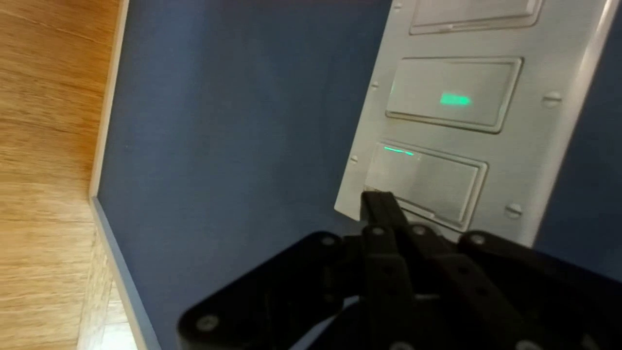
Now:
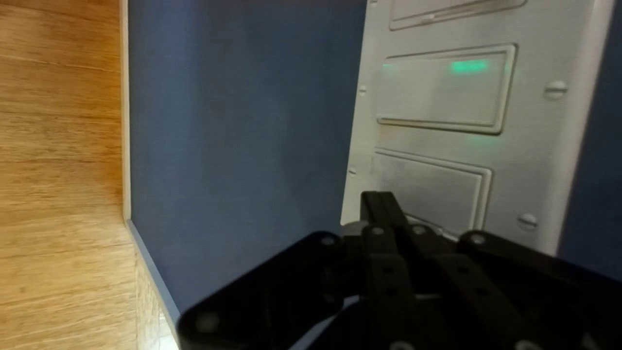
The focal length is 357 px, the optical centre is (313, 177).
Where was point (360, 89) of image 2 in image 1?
[373, 84]
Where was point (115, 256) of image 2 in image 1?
[72, 233]
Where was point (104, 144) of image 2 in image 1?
[82, 115]
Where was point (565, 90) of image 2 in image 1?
[560, 100]
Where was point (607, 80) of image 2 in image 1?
[595, 96]
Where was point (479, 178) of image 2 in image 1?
[475, 170]
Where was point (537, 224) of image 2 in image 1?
[522, 213]
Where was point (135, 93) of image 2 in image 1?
[125, 69]
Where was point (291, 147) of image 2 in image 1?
[292, 133]
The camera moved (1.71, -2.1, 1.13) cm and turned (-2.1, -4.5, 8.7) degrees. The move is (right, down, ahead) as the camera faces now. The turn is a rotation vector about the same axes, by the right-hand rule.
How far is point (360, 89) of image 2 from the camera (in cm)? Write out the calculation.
Same point in image 1: (373, 84)
Lens distortion: small
Without the rotation = (373, 84) rotated by (2.1, 4.5, -8.7) degrees = (387, 58)
Parallax in y = 58 − 89 = -31 px
Pixels from centre = 58 − 177 = -119 px
Depth = (focal length × move down − pixels from centre × move ahead) / parallax = (357 × (-2.1) − (-119) × 1.13) / (-31) = (-749.7 − (-134.47)) / (-31) = -615.23 / (-31) = 19.8 cm
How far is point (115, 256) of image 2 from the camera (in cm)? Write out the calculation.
Same point in image 1: (72, 233)
Lens distortion: small
Without the rotation = (72, 233) rotated by (2.1, 4.5, -8.7) degrees = (122, 249)
Parallax in x = 122 − 115 = 7 px, too small to triangulate
Depth by eye ≈ 115.8 cm
